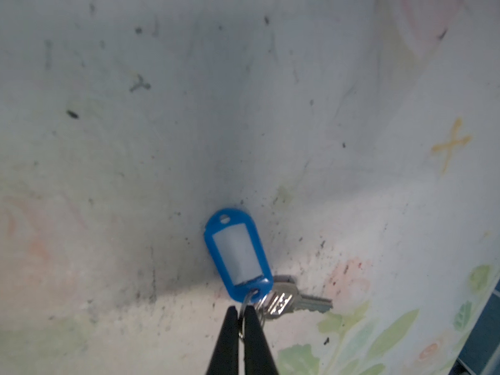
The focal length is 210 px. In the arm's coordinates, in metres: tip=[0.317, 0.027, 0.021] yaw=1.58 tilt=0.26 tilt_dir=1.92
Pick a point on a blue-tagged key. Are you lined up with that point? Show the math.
Blue-tagged key: at (232, 240)
Spot straight below the gripper: (231, 298)
Gap right in the image ≈ 0.000 m
Gap up in the image ≈ 0.034 m
Image right, in the arm's axes = (cos(yaw), sin(yaw)) = (cos(1.58), sin(1.58)) = (-0.009, 1.000)
Image up, in the arm's axes = (-sin(yaw), cos(yaw)) = (-1.000, -0.009)
Move = gap right · image right + gap up · image up = 0.000 · (-0.009, 1.000) + 0.034 · (-1.000, -0.009) = (-0.034, 0.000) m
Target = tip + move = (0.317, 0.027) + (-0.034, 0.000) = (0.283, 0.027) m
Length of the move = √((-0.034)² + 0.000²) = 0.034 m
Lined up (within 0.02 m)? 0.034 ≥ 0.02, so no
